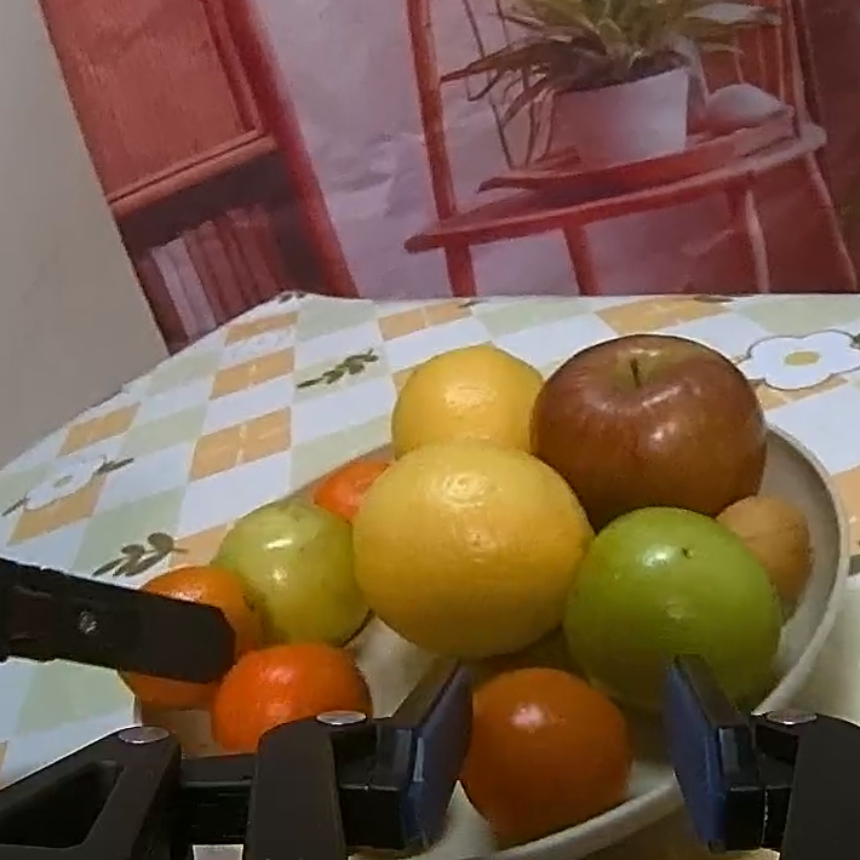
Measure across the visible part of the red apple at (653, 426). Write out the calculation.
True size ~ 6.3 cm
Opposite edges: (531, 440), (764, 415)
Size in the image = sqrt((764 - 531)**2 + (440 - 415)**2) = 234 px
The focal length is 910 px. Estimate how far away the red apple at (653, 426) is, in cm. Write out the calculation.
Distance from the camera = focal length * true size / size in the image = 910 * 6.3 / 234 = 24.5 cm
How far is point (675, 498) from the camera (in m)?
0.23
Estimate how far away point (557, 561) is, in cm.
21.1
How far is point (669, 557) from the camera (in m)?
0.19
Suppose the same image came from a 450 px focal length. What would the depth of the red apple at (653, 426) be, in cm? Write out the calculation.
Distance from the camera = focal length * true size / size in the image = 450 * 6.3 / 234 = 12.1 cm
